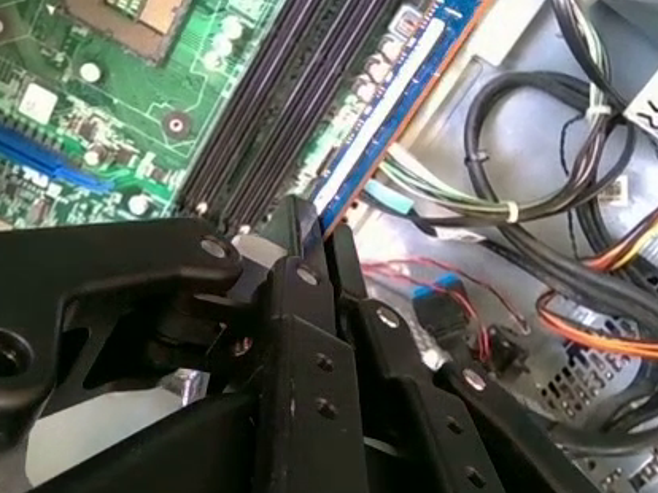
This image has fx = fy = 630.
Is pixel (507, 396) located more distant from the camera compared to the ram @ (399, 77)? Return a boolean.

false

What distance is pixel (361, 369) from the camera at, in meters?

roughly 0.112 meters

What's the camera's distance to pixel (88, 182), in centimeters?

roughly 25.6 centimeters

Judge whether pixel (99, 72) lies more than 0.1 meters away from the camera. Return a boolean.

true

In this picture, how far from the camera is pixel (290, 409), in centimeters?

roughly 7.8 centimeters

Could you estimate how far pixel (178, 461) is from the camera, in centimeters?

roughly 7.1 centimeters

